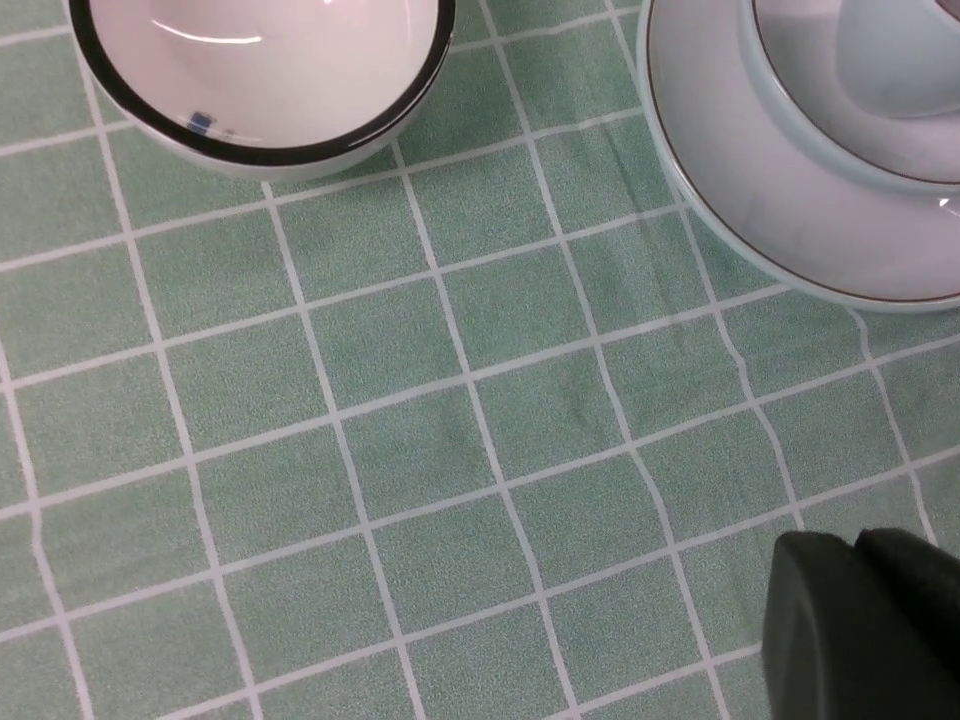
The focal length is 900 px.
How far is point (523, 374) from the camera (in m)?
0.319
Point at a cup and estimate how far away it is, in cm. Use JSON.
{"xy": [933, 53], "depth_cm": 28.2}
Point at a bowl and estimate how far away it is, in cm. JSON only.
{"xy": [275, 88], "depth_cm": 29.6}
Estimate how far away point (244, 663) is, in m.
0.287
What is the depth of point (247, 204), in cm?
31.6
